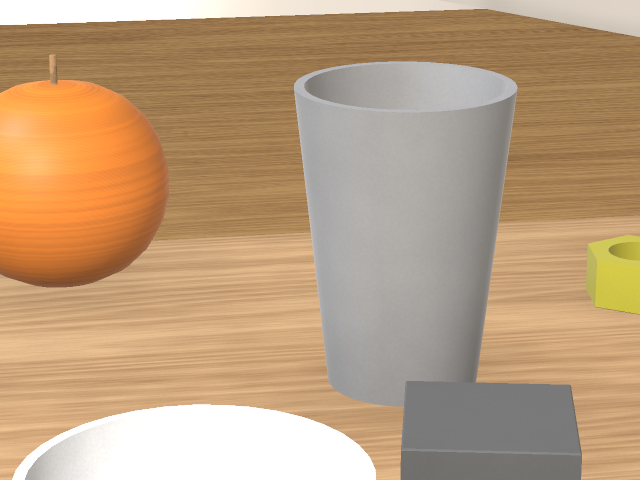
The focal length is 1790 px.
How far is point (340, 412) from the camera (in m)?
0.530
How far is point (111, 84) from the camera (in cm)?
400.0
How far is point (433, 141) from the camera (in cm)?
50.0
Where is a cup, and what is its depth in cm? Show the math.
Pixel: (403, 217)
Endpoints: (311, 234), (496, 234)
Apparent span = 496 − 311 = 185 px
Real span ≈ 5.5 cm
Depth = focal length × real span / apparent span = 1790 × 5.5 / 185 = 53.2 cm
